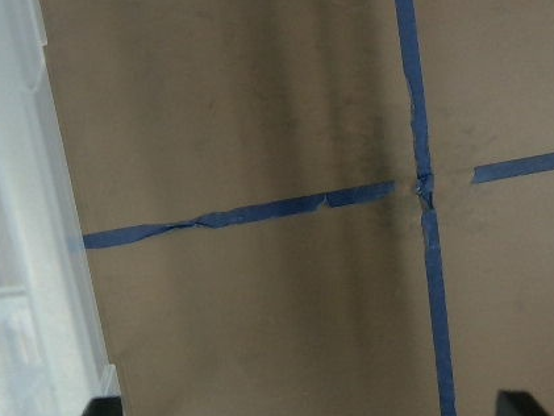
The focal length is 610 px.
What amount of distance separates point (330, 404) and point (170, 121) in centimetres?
20.5

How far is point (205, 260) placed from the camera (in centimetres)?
36.4

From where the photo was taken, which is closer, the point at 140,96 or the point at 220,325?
the point at 140,96

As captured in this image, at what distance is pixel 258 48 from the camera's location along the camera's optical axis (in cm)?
33.3

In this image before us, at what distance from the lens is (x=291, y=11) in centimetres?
32.9

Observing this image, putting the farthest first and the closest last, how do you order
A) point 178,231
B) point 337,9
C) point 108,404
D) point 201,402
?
1. point 201,402
2. point 178,231
3. point 337,9
4. point 108,404

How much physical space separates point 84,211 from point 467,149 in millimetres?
225

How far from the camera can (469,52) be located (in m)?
0.34

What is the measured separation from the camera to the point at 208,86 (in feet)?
1.11

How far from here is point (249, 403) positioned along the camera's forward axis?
15.37 inches

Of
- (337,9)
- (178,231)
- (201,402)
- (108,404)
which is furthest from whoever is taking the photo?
(201,402)

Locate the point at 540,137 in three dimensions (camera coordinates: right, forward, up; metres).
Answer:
(0.153, 0.356, 0.041)

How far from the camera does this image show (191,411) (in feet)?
1.28

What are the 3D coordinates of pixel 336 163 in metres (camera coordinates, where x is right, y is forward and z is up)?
(0.034, 0.353, 0.026)

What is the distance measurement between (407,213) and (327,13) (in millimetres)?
125

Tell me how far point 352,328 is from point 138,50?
0.21 m

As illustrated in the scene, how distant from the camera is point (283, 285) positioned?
0.37m

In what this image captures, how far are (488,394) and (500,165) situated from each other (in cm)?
15.0

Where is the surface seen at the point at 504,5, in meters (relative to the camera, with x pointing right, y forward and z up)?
(0.126, 0.335, 0.112)

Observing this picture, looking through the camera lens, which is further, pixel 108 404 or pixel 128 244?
pixel 128 244

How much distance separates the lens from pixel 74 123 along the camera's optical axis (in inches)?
13.28

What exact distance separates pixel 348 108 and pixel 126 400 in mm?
226

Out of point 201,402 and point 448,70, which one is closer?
point 448,70
